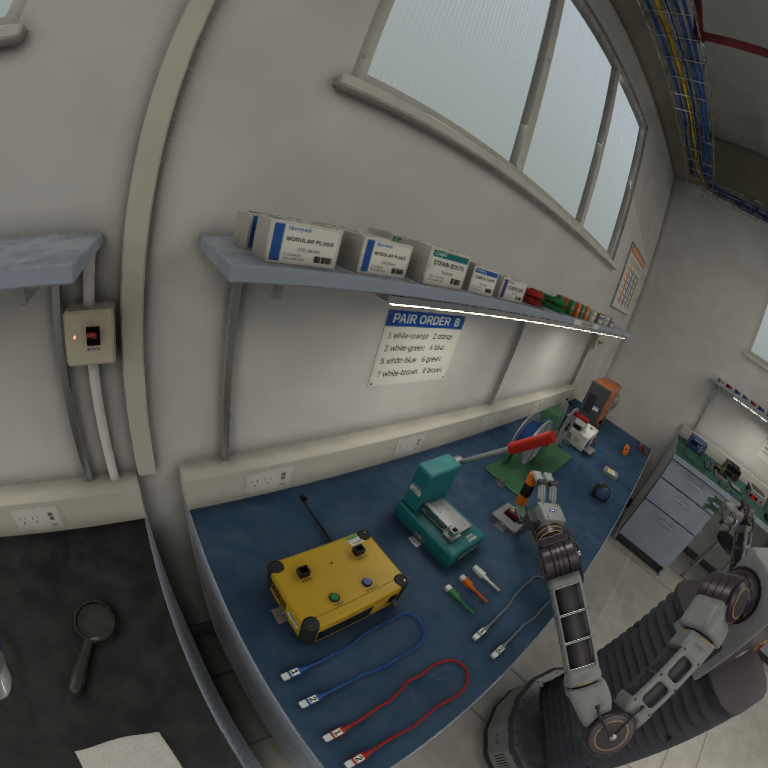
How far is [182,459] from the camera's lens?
0.65 m

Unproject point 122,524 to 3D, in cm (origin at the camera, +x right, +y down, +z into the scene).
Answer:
(-54.7, 29.4, 54.0)

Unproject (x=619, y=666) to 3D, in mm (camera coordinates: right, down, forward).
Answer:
(689, 827, 603)

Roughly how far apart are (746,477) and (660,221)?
88.24 inches

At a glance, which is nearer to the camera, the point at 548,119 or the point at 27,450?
the point at 27,450

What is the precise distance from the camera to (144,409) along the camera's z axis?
0.52 meters

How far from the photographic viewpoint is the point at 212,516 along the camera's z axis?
657mm

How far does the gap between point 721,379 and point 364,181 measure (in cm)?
284.6

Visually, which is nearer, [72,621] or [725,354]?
[72,621]

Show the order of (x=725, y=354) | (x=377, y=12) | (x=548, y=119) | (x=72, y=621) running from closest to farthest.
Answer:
(x=72, y=621) < (x=377, y=12) < (x=548, y=119) < (x=725, y=354)

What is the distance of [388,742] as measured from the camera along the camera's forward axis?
13.14 inches

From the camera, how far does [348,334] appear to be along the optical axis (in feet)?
2.52

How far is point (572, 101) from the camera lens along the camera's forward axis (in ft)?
2.78

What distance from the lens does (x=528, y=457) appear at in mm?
1065

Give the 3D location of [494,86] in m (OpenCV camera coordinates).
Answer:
(0.299, -0.806, 0.662)

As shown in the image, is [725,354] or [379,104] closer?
[379,104]

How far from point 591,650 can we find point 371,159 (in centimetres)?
105.7

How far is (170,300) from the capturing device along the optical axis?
1.614ft

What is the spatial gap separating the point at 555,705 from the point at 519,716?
0.445 ft

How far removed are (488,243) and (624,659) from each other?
1304 millimetres

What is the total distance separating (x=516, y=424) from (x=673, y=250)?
2348mm

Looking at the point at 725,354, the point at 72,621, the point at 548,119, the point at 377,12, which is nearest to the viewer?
the point at 72,621

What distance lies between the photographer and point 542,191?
0.95 metres
